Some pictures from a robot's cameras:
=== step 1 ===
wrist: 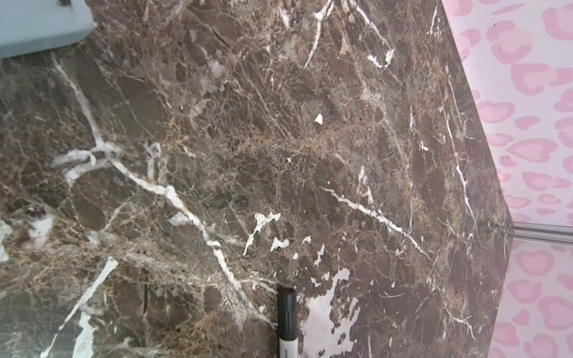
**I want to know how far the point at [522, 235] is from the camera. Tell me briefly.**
That's 88.9cm.

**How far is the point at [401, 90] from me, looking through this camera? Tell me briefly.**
41.0cm.

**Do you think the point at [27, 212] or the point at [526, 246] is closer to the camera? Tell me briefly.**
The point at [27, 212] is nearer.

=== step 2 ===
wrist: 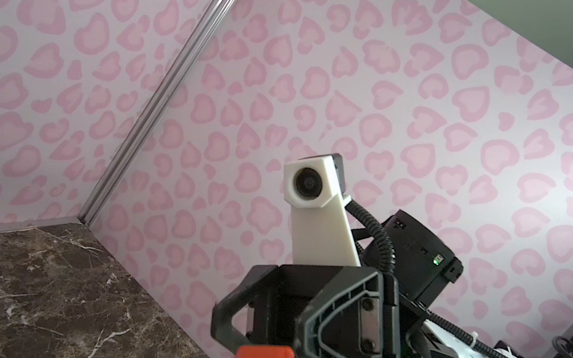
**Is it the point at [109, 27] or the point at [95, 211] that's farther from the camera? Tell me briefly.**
It's the point at [95, 211].

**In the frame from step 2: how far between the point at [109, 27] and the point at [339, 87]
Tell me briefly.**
Best guess: 49.6cm.

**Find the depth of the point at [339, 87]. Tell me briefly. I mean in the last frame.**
I'd estimate 79.0cm.

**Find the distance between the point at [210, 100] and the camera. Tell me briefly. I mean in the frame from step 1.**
That's 21.8cm.

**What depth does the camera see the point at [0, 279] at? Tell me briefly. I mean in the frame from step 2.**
That's 49.9cm.

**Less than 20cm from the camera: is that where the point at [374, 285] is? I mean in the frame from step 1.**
No

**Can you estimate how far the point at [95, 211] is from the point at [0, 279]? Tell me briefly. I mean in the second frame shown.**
Roughly 34.0cm in a straight line.

